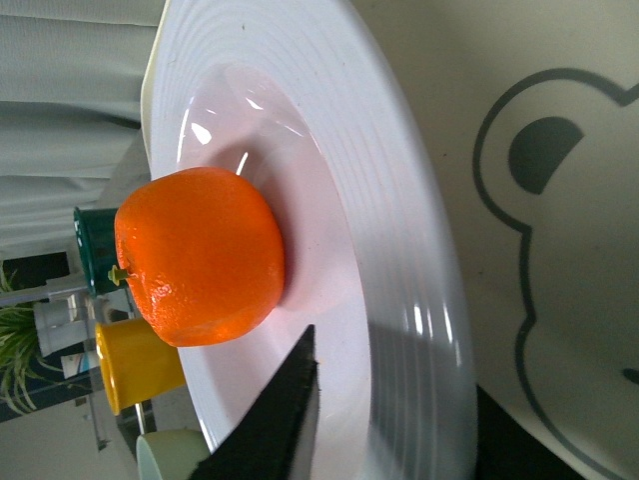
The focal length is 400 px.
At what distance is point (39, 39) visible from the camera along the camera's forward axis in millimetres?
217

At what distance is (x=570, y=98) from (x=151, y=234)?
0.413ft

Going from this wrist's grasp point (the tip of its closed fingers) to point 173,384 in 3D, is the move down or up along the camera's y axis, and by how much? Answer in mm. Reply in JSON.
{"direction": "down", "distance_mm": 92}

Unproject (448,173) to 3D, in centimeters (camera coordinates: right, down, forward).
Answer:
(3.2, -1.8, 10.0)

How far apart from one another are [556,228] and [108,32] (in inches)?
10.00

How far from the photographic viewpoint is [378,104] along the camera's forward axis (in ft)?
0.227

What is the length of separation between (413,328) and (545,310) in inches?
1.37

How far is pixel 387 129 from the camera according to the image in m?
0.069

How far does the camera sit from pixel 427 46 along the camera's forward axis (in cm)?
9.9

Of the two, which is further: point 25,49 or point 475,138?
point 25,49

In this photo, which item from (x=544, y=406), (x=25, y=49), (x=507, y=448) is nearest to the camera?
(x=507, y=448)

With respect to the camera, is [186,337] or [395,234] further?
[186,337]

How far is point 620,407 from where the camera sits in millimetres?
76

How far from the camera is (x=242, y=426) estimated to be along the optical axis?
0.065 metres

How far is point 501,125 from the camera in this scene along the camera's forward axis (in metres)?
0.086

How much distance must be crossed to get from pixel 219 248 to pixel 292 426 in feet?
0.286

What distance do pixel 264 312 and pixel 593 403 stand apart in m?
0.112

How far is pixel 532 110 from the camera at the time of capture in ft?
0.260

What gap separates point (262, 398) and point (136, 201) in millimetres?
105

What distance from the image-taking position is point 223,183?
15.6 centimetres

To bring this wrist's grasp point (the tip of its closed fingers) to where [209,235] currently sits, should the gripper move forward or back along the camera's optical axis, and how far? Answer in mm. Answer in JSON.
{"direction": "forward", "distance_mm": 41}

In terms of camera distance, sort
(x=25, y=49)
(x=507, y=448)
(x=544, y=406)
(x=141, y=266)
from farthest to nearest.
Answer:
(x=25, y=49) → (x=141, y=266) → (x=544, y=406) → (x=507, y=448)

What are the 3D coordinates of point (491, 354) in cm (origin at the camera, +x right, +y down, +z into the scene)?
(4.2, 2.7, 9.6)

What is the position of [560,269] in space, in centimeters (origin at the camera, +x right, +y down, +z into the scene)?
(4.9, 0.5, 8.1)

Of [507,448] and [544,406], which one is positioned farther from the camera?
[544,406]

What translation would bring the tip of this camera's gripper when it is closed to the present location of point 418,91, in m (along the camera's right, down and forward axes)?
(0.018, -0.062, 0.003)

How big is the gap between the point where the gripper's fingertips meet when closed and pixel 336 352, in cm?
4.7
